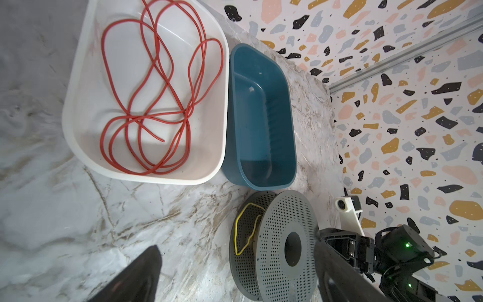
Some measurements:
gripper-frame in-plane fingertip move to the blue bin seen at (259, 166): Right: 5.0 centimeters, down: 9.2 centimeters.
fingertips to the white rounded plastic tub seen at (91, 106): Left: 16.4 centimeters, up: 5.2 centimeters, forward: 13.8 centimeters.
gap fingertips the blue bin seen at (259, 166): 28.4 centimeters.
